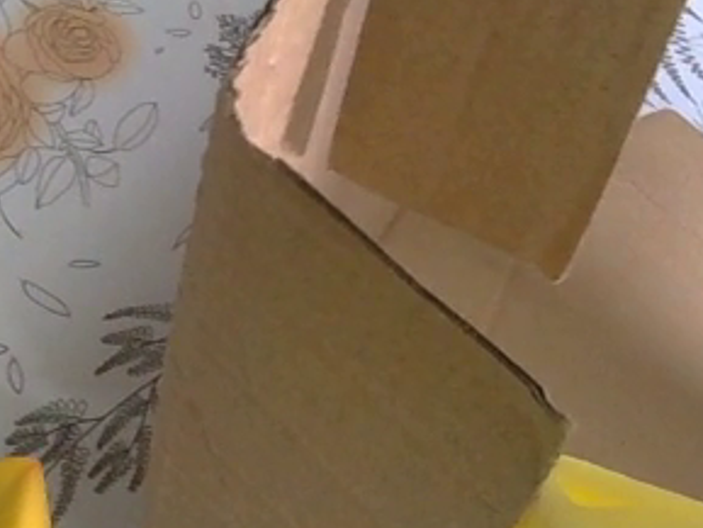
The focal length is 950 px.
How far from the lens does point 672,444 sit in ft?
0.97

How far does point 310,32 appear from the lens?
106 millimetres

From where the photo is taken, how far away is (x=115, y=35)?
0.845 feet

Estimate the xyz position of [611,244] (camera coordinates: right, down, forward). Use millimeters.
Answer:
(85, -7, 324)

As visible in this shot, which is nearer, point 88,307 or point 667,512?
point 667,512

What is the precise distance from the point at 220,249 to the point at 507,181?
0.05 metres

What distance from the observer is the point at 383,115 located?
0.13 metres

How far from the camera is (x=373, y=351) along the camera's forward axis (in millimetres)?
84

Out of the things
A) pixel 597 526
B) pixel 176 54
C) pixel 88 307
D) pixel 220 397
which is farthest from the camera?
pixel 176 54

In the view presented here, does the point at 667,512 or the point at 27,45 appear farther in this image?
the point at 27,45

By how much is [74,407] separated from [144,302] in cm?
3.2

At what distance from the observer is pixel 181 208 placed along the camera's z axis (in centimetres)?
24.2

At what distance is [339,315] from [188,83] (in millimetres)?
193

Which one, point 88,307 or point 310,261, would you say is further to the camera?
point 88,307

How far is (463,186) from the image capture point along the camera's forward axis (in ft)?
0.43

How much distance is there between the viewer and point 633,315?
1.024 feet

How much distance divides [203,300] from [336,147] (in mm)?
47

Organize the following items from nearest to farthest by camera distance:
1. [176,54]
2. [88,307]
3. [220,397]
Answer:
[220,397]
[88,307]
[176,54]

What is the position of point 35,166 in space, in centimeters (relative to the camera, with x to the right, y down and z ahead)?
(-7.7, -2.4, 22.4)

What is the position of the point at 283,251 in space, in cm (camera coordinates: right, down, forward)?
(-0.6, -0.1, 8.6)

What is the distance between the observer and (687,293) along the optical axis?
0.33 meters

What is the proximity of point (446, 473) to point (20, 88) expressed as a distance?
0.18 m
